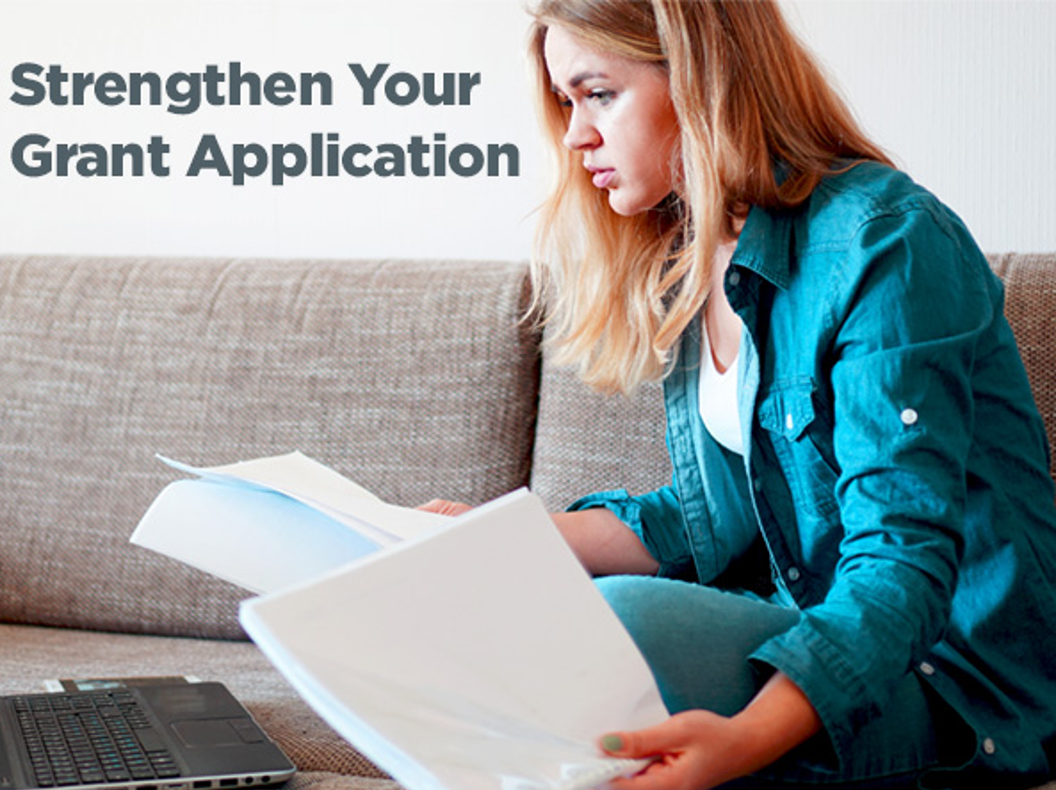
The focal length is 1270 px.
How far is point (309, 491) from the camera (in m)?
0.949
